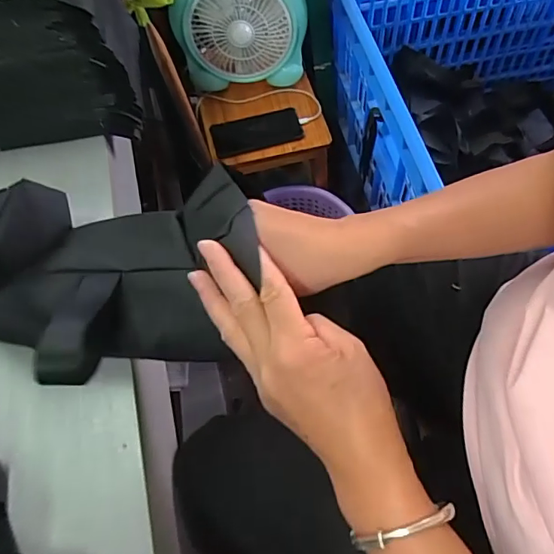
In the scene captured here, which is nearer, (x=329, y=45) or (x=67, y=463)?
(x=67, y=463)

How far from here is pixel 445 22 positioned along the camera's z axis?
95.9 centimetres

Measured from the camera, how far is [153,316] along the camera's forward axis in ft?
1.189

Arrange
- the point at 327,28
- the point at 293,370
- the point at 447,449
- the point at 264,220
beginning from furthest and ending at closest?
1. the point at 327,28
2. the point at 447,449
3. the point at 264,220
4. the point at 293,370

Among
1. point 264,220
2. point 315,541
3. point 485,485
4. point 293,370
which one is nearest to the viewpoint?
point 293,370

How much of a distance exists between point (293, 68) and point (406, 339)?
2.059ft

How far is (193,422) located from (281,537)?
0.654ft

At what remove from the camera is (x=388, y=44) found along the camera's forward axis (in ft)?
3.217

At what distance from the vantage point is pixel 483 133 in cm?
100.7

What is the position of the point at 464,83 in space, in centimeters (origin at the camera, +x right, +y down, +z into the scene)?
(43.4, -44.7, 106.7)

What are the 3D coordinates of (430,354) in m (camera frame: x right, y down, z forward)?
(0.166, 0.083, 0.525)

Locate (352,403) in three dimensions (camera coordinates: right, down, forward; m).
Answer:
(0.044, 0.072, 0.290)

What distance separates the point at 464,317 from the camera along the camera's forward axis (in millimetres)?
503

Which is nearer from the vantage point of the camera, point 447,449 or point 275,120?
point 447,449

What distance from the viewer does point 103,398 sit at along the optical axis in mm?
417

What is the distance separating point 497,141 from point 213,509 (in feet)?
2.964

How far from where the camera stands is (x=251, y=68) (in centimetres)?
90.4

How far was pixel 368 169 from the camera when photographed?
0.978 m

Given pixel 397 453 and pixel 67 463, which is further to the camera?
pixel 67 463

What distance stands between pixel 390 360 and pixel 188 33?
0.665m

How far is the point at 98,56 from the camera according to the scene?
0.455 meters

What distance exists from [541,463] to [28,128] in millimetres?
527

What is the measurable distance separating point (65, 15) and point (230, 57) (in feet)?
1.673
